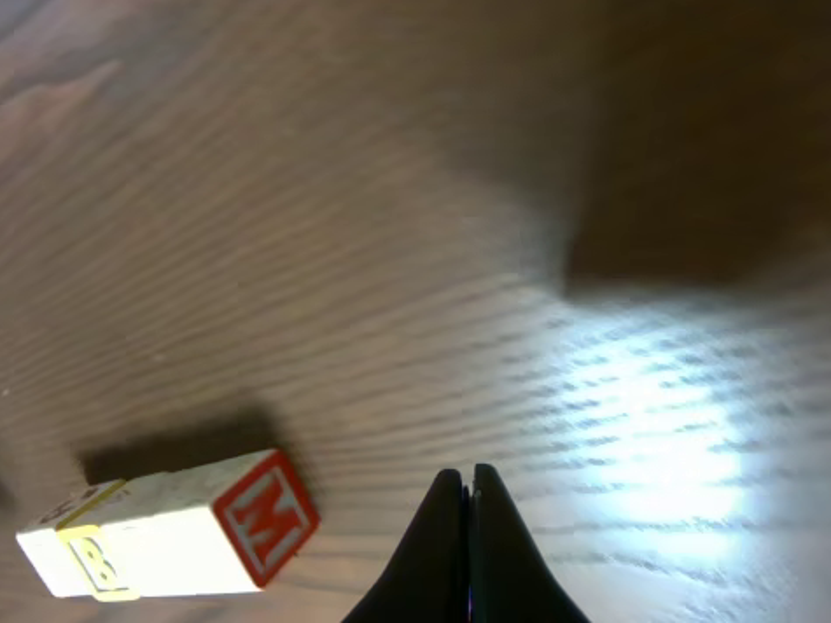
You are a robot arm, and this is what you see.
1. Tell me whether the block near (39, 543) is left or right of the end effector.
Looks like left.
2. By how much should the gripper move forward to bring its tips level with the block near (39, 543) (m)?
Something like 0.078 m.
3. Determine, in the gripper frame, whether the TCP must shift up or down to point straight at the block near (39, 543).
Go down.
